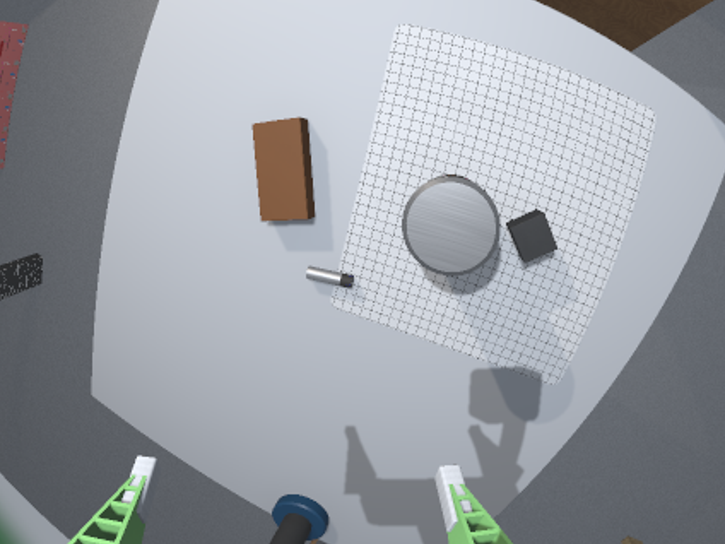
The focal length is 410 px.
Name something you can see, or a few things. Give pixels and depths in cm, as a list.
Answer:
- can (450, 226): 29.3 cm
- battery (330, 277): 42.7 cm
- box (284, 170): 39.8 cm
- cube (532, 235): 35.0 cm

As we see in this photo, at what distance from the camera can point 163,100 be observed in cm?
43.1

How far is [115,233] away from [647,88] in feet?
2.204

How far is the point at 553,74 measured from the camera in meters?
0.339

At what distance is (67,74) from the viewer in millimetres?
1436

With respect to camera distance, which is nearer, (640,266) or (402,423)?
(640,266)

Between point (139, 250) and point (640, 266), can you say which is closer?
point (640, 266)

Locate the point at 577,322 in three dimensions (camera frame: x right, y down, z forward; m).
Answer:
(0.230, 0.048, 0.392)

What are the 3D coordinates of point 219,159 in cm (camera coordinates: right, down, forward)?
(-16.0, -13.1, 43.6)

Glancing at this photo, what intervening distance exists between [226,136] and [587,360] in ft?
1.544

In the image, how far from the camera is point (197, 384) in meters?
0.529

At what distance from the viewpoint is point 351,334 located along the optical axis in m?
0.455

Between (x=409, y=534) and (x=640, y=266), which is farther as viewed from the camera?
(x=409, y=534)

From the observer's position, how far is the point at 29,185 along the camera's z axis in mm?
1658

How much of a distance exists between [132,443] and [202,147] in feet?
7.288

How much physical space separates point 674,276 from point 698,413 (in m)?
1.438

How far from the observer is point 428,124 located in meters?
0.380

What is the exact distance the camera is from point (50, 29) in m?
1.391
